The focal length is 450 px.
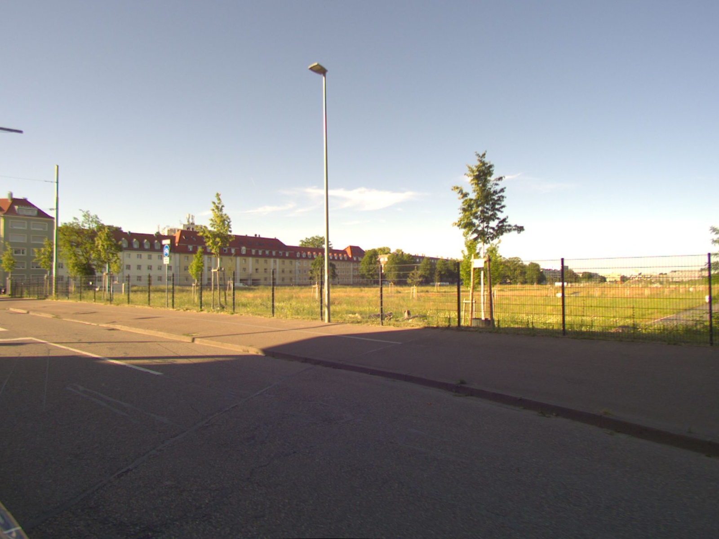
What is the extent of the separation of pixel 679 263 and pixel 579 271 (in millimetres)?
1741

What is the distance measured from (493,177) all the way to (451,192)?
1.21m

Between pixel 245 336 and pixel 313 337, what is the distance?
6.65 ft

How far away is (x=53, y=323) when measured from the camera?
17.6 meters

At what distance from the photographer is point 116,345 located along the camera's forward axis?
11.1m

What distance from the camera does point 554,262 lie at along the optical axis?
10.3 m

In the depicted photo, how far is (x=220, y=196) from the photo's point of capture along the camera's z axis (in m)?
21.9

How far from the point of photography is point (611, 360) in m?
8.18

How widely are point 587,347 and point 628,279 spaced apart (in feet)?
5.24

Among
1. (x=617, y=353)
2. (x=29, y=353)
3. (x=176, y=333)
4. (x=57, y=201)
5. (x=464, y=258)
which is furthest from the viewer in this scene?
(x=57, y=201)

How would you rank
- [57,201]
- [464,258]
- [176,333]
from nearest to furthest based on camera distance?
[176,333], [464,258], [57,201]

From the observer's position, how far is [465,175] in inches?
538

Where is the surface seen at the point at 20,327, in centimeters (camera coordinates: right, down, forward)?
(-1234, 204, 1558)

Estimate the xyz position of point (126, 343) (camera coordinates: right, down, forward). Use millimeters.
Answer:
(-6150, 1900, 11447)

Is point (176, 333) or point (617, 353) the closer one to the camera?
point (617, 353)

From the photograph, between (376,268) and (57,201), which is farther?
(57,201)

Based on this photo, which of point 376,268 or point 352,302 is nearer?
point 376,268

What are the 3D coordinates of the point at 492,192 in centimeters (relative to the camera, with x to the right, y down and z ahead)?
(391, -222, 1351)

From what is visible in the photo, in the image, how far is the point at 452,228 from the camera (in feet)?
44.3

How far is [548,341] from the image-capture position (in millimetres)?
10026

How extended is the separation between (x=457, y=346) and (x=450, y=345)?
30cm

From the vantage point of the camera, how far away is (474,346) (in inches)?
386

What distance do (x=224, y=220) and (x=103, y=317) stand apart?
7.09 meters
